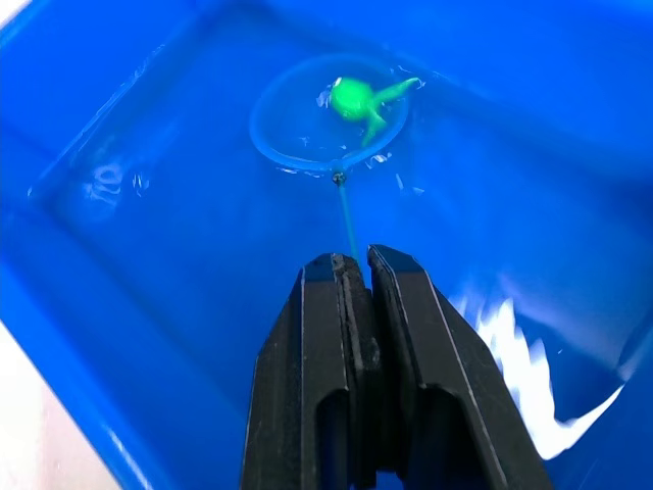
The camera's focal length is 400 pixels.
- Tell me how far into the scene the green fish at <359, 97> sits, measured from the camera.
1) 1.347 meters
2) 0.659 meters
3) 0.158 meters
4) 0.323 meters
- 3
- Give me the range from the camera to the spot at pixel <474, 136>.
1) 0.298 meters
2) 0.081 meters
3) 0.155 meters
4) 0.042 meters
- 3
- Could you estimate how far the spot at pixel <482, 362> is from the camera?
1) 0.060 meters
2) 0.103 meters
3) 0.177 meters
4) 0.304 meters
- 1
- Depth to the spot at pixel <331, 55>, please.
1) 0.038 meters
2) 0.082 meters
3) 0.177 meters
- 3
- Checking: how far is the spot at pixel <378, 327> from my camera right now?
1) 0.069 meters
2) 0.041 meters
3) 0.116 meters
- 1
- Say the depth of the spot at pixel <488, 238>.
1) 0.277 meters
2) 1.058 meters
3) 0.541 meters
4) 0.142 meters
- 4
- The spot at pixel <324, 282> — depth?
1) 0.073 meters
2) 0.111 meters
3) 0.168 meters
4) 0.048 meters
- 1
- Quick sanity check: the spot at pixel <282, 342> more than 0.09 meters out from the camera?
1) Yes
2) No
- 2
